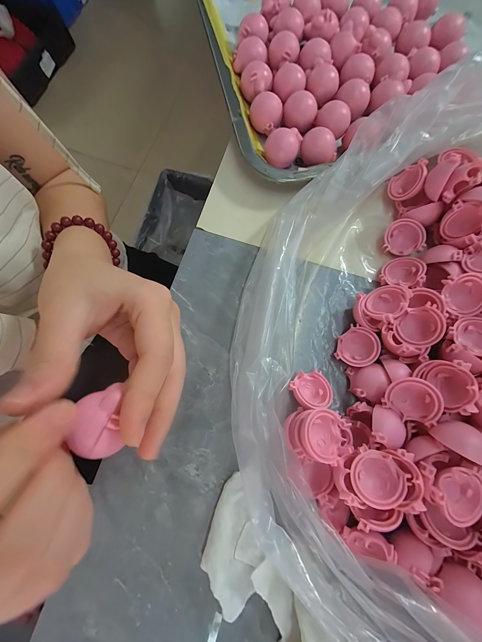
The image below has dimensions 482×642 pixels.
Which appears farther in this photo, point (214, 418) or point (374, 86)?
point (374, 86)

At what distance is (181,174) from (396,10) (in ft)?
2.757

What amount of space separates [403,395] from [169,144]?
1948 millimetres

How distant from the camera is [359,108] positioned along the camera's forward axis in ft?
0.799

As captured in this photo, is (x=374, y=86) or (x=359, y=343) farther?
(x=374, y=86)

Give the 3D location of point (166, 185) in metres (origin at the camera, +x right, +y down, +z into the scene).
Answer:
(-0.276, -0.500, 0.965)

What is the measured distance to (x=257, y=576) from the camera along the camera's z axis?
160mm

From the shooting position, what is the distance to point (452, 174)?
0.638ft

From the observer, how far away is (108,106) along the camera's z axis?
1.548 metres

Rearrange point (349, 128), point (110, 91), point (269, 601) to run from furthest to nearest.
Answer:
point (110, 91)
point (349, 128)
point (269, 601)

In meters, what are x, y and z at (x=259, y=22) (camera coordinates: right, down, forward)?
(0.017, -0.279, 0.245)

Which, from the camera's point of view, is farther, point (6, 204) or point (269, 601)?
point (6, 204)

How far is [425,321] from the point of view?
18.5cm

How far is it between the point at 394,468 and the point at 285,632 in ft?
0.403

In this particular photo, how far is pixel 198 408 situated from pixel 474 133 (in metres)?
0.295

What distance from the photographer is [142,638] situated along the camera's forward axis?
0.164 metres

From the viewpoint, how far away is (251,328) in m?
0.188

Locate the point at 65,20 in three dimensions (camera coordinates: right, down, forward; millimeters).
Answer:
(-786, -1344, 1174)

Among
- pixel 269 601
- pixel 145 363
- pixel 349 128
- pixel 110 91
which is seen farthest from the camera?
pixel 110 91

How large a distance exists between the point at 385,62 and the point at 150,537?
1.427 feet

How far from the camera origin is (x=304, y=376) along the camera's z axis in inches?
7.77

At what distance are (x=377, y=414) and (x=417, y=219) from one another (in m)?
0.159

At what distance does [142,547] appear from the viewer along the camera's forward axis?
0.177 meters
